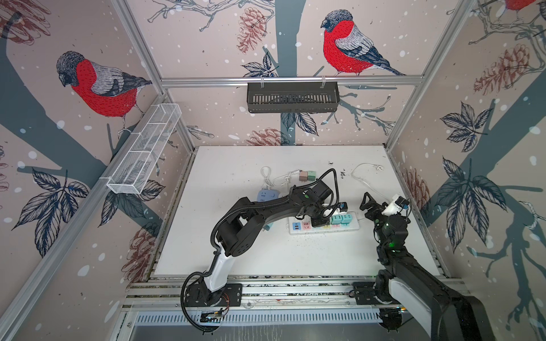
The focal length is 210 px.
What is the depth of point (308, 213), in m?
0.69
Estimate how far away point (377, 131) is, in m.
1.20
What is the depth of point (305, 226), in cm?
88.9
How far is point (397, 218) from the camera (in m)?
0.66
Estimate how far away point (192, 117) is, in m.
1.12
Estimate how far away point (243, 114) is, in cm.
111.8
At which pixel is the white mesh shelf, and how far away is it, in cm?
(161, 118), 92.6 cm
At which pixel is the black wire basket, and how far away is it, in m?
(279, 97), 1.076 m
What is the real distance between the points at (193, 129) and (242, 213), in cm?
80.8
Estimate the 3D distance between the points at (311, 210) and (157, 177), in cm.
73.3
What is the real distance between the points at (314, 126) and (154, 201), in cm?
89.3
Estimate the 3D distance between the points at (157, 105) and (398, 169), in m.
1.28
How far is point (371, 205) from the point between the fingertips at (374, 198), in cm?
10.1
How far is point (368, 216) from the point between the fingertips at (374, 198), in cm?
10.8
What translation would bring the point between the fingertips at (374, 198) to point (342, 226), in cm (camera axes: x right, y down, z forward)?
-12.4, 12.8, 3.6
